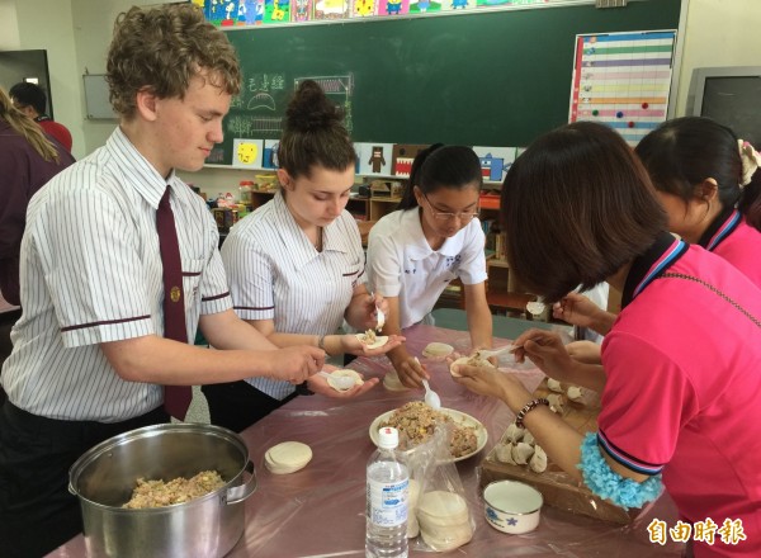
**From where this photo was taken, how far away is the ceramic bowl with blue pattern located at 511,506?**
Somewhere near 1.391 m.

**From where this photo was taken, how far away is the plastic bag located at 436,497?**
Somewhere near 1.386 m.

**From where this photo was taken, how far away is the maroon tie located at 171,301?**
Somewhere near 1.534 m.

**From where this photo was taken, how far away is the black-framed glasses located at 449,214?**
Somewhere near 2.092 m.

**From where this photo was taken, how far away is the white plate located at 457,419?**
Somewhere near 1.714 m.

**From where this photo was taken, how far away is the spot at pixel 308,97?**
Somewhere near 1.861 m.

